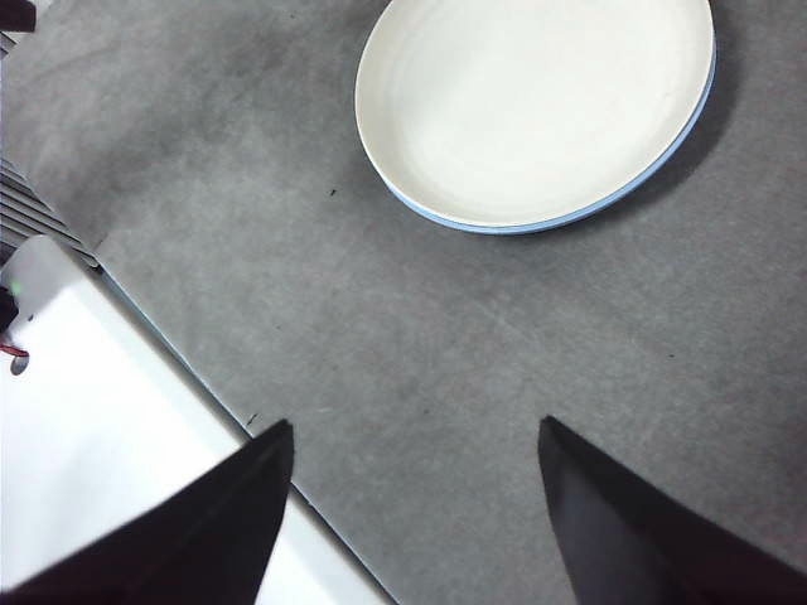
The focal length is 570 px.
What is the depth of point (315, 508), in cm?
32.1
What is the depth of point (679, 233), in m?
0.292
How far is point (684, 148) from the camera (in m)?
0.307
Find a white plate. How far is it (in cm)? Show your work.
Location: (536, 106)
Opposite edges: (356, 117), (699, 117)
Span in pixels = 699 - 356 = 343 px
Physical span ≈ 19.6 cm
Depth = focal length * physical span / span in pixels = 570 * 19.6 / 343 = 32.6 cm
